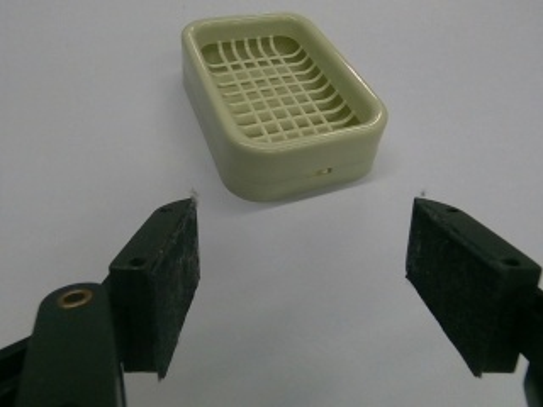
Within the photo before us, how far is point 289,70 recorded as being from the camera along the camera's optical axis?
227 millimetres

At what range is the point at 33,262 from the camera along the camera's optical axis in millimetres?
153

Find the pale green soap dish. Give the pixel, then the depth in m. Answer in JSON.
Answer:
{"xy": [284, 102], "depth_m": 0.212}

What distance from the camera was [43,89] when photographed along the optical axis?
221 millimetres

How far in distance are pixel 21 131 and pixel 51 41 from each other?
9.3 centimetres

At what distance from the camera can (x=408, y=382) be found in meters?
0.14

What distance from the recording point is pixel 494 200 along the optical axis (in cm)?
19.9

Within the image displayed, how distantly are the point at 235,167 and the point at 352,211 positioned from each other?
0.206 feet

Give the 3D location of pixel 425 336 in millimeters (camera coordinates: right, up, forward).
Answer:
(62, -54, 150)

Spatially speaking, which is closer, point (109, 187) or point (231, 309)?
point (231, 309)

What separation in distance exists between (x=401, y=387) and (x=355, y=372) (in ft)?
0.06

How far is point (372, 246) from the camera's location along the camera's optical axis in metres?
0.17

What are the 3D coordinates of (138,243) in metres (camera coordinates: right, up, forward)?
(-0.028, -0.009, 0.078)

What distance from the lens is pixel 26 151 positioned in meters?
0.19

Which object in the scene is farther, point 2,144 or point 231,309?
point 2,144

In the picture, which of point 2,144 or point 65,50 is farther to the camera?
point 65,50

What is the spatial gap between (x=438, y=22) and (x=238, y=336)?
320mm

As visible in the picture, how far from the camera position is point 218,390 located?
13.0 cm
